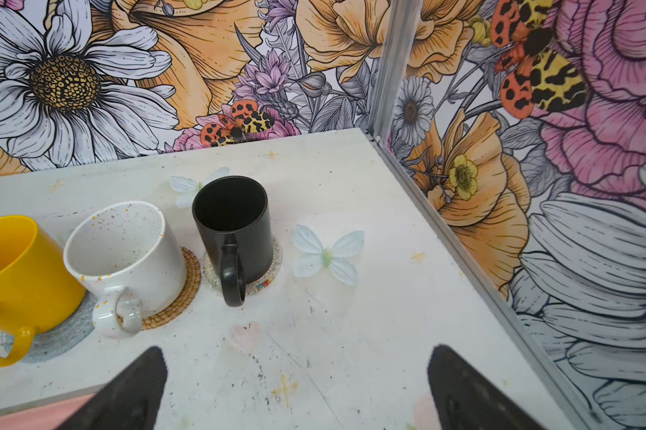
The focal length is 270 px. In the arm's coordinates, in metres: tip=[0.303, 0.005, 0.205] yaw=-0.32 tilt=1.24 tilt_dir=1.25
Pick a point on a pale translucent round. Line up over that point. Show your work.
Pale translucent round: pixel (274, 264)
Where the gripper would land: below the picture
Error right in the picture ≈ -0.028 m
Error up in the picture ≈ 0.166 m
Picture right, in the arm's axes = (cos(yaw), sin(yaw)) = (cos(-0.32), sin(-0.32)) = (0.949, -0.315)
Picture up, in the arm's axes = (-sin(yaw), cos(yaw)) = (0.315, 0.949)
Move = error right · picture right + error up · picture up = -0.028 · (0.949, -0.315) + 0.166 · (0.315, 0.949) = (0.026, 0.166) m
Goal = tip + move = (0.303, 0.005) + (0.026, 0.166) = (0.329, 0.171) m
Length of the move = √(0.026² + 0.166²) = 0.168 m
Lined up already (within 0.02 m)? 0.168 ≥ 0.02, so no
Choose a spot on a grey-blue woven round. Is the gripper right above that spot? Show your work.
Grey-blue woven round: pixel (57, 335)
Where the gripper would land: below the picture
Error right in the picture ≈ -0.259 m
Error up in the picture ≈ 0.085 m
Picture right, in the arm's axes = (cos(yaw), sin(yaw)) = (cos(-0.32), sin(-0.32)) = (0.949, -0.315)
Picture up, in the arm's axes = (-sin(yaw), cos(yaw)) = (0.315, 0.949)
Move = error right · picture right + error up · picture up = -0.259 · (0.949, -0.315) + 0.085 · (0.315, 0.949) = (-0.219, 0.162) m
Goal = tip + move = (0.303, 0.005) + (-0.219, 0.162) = (0.084, 0.167) m
Length of the move = √((-0.219)² + 0.162²) = 0.272 m
Lined up (within 0.02 m)? 0.272 ≥ 0.02, so no
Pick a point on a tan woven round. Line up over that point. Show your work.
Tan woven round: pixel (181, 300)
Where the gripper would land: below the picture
Error right in the picture ≈ -0.135 m
Error up in the picture ≈ 0.122 m
Picture right, in the arm's axes = (cos(yaw), sin(yaw)) = (cos(-0.32), sin(-0.32)) = (0.949, -0.315)
Picture up, in the arm's axes = (-sin(yaw), cos(yaw)) = (0.315, 0.949)
Move = error right · picture right + error up · picture up = -0.135 · (0.949, -0.315) + 0.122 · (0.315, 0.949) = (-0.090, 0.158) m
Goal = tip + move = (0.303, 0.005) + (-0.090, 0.158) = (0.213, 0.163) m
Length of the move = √((-0.090)² + 0.158²) = 0.182 m
Lined up already (within 0.02 m)? 0.182 ≥ 0.02, so no
